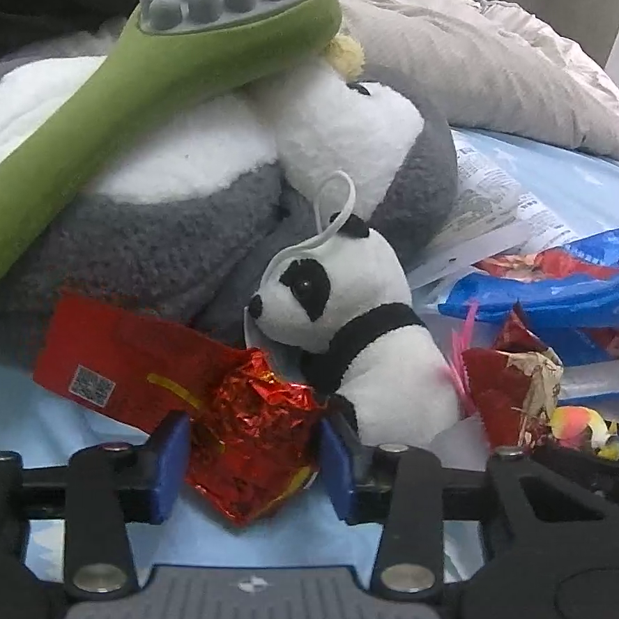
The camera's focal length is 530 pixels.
To get to the spot where the red foil wrapper at (243,422) is, the big grey-and-white plush at (146,199) should go, by the camera's axes, 3.5 cm right, 7.1 cm down and 2.6 cm back.
the on-screen vertical direction for getting the small panda plush at (362,339) to the big grey-and-white plush at (146,199) is up
Left/right direction to push the small panda plush at (362,339) to the big grey-and-white plush at (146,199): left.
